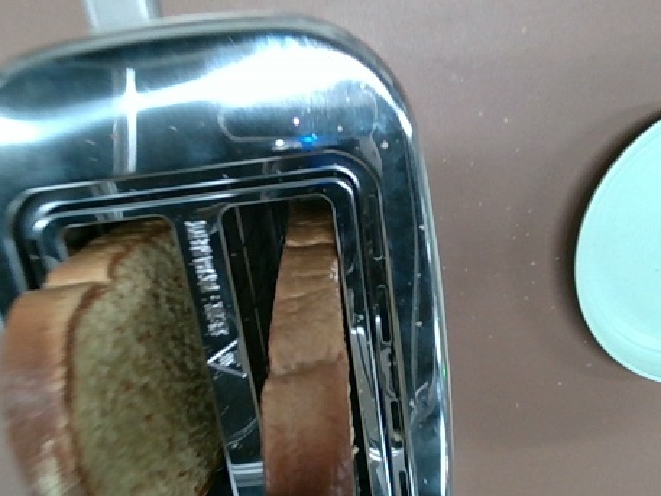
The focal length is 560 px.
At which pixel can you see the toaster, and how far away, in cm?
(204,96), 16.7 cm

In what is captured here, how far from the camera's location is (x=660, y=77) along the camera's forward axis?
342 mm

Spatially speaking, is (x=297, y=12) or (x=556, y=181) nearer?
(x=297, y=12)

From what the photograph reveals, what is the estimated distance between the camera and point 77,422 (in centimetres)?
15.1

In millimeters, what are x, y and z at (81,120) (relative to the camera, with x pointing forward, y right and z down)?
(169, -73, -37)

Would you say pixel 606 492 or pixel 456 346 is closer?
pixel 456 346

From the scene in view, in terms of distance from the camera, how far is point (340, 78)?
0.167 meters

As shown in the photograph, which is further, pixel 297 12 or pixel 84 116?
pixel 297 12

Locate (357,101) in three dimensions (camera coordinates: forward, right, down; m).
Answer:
(0.169, 0.008, -0.043)

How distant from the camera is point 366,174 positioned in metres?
0.175

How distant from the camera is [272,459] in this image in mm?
117

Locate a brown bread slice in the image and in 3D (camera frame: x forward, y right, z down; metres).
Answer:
(307, 385), at (0.123, -0.005, 0.031)

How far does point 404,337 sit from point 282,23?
106 millimetres

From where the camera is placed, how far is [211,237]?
0.180m

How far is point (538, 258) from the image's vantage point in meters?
0.373

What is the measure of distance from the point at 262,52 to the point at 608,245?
287mm

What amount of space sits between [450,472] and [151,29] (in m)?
0.186

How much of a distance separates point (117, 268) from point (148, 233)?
0.078ft

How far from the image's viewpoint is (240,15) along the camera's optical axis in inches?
13.15
